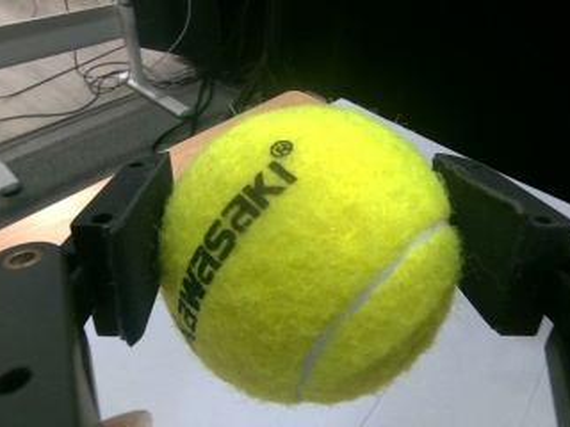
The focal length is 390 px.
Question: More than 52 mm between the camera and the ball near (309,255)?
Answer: Yes

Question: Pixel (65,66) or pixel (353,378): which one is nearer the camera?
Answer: pixel (353,378)

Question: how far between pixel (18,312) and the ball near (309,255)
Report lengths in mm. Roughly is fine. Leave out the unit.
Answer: 48

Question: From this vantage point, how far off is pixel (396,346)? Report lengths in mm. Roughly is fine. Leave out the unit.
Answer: 76

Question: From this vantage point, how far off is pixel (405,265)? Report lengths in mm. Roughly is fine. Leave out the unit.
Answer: 73

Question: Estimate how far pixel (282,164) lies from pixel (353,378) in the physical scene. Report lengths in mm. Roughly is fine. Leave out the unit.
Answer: 44

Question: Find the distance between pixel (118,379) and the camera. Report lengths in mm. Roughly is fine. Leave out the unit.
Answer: 293

